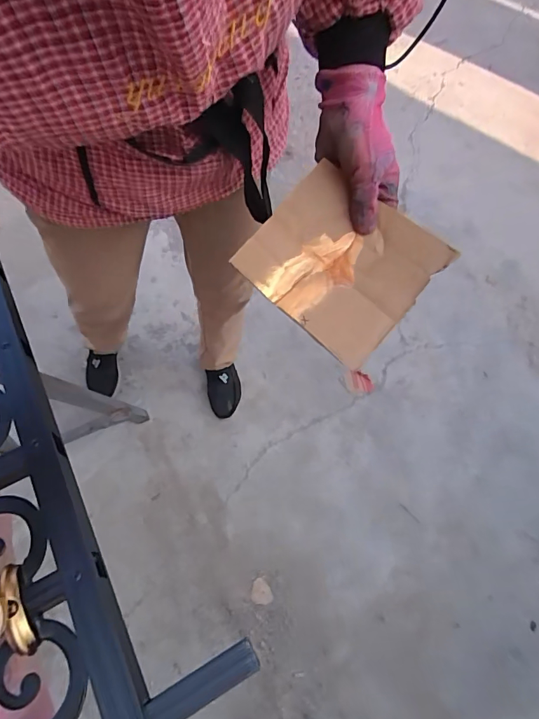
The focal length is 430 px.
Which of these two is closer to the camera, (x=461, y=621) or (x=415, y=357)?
(x=461, y=621)

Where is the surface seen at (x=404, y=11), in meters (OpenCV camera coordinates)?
(0.106, -0.274, 0.340)

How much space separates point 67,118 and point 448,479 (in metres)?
1.041

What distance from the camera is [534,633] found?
0.927 m

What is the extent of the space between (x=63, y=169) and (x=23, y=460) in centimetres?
29.5

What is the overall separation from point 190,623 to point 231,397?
1.665 feet

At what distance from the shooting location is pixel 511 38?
177.5 centimetres

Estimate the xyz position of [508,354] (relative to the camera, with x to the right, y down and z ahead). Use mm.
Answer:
(659, -13, 1190)

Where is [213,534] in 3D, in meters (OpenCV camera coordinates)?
(-0.131, 0.408, 1.006)

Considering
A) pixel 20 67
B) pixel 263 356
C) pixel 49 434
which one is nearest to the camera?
pixel 20 67

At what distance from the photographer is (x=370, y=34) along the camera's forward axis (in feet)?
1.155

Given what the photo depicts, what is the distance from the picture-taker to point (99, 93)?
267 millimetres

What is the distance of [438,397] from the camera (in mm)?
1140

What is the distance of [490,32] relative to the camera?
68.96 inches

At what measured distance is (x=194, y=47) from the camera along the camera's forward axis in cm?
24.2

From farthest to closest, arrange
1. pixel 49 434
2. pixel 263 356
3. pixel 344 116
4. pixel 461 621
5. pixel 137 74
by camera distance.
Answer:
pixel 263 356
pixel 461 621
pixel 49 434
pixel 344 116
pixel 137 74

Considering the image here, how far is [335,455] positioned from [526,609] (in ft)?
1.705

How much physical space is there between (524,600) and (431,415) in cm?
44.3

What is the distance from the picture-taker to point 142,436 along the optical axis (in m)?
1.104

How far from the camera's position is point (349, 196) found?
1.312 ft

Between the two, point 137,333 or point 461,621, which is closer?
point 461,621

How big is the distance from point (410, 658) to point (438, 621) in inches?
3.82
